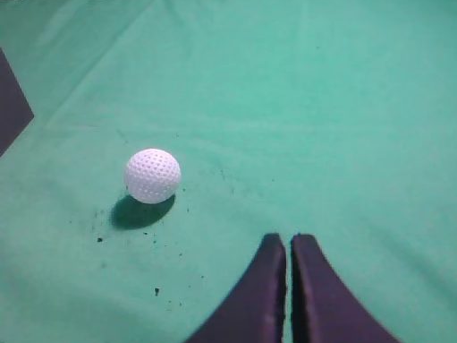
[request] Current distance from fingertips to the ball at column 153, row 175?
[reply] 0.201 m
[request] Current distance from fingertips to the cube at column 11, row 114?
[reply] 0.373 m
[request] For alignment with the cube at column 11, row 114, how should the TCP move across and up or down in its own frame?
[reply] left: 0.239 m; down: 0.071 m
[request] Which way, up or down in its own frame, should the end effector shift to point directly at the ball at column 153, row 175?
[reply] down
